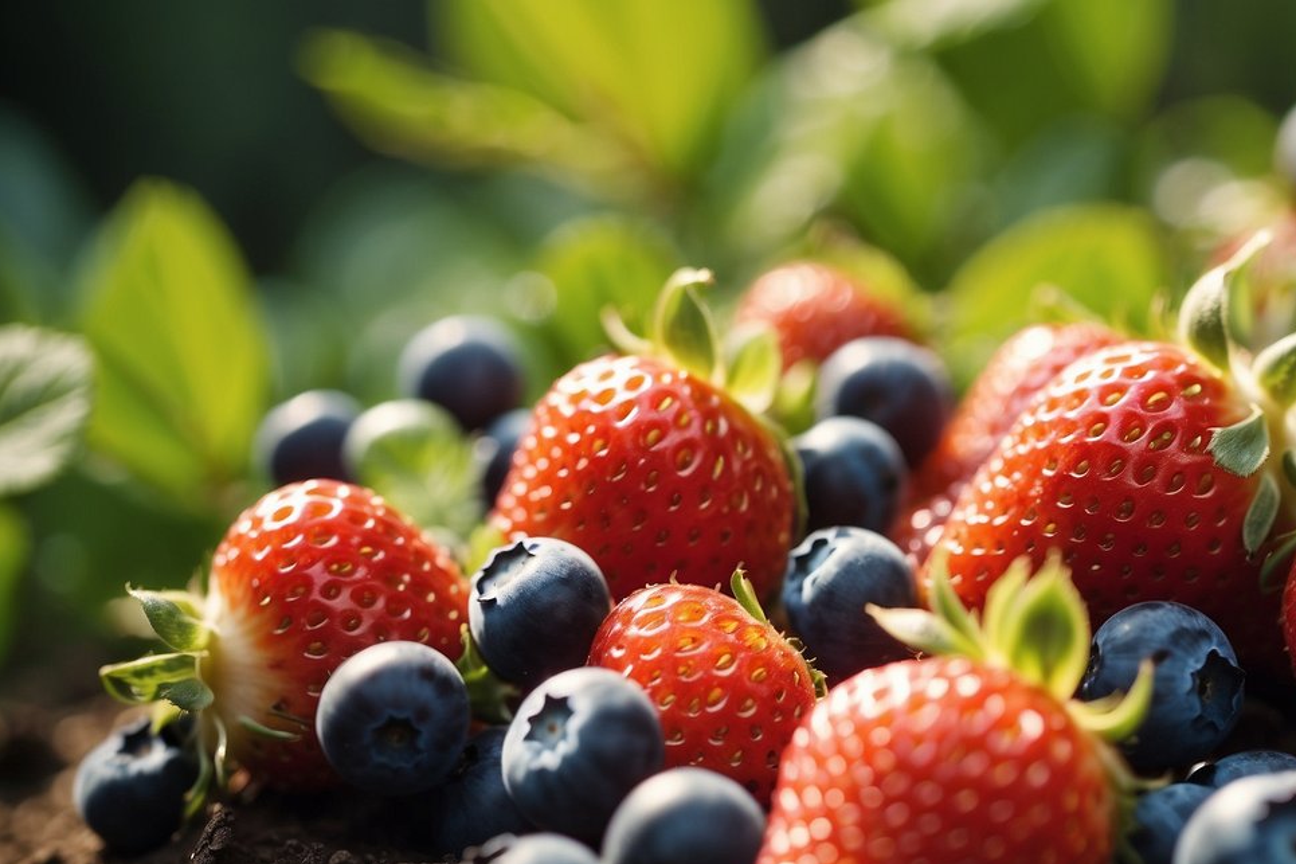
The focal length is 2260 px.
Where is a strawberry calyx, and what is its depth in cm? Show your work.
Position in the image: (1264, 386)
Opposite edges: (1242, 246), (1264, 543)
Apparent size = √((1264 - 1242)² + (543 - 246)²) = 298 px
Real size ≈ 2.5 cm
Depth = focal length × real size / apparent size = 2260 × 2.5 / 298 = 19.0 cm
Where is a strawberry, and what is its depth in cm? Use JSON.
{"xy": [1152, 470], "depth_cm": 18.6}
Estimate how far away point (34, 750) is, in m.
0.258
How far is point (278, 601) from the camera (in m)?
0.190
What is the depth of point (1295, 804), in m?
0.160
